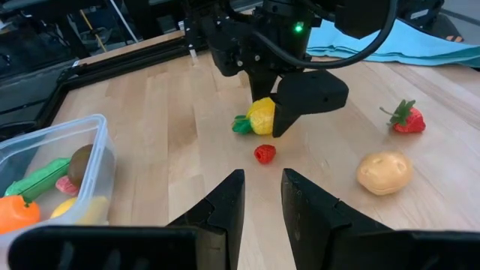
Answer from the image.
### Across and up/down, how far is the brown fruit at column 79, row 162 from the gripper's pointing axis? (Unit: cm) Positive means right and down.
(-21.8, 7.9)

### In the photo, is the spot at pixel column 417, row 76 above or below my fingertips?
Above.

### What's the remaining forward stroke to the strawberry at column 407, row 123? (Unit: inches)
6.8

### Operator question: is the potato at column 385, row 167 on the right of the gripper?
Yes.

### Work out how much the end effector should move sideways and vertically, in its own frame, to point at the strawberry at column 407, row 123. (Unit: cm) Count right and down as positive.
(18.2, 2.5)

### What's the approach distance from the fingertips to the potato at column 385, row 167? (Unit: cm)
11.2

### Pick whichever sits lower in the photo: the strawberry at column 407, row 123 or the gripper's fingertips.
The gripper's fingertips.

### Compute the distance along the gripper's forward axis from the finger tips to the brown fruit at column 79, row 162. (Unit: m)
0.179

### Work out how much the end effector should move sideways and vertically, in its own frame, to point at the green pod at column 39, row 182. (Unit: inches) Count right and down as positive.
(-11.2, 4.5)

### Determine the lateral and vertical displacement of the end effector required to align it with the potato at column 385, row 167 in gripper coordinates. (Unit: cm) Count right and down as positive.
(12.8, 5.1)

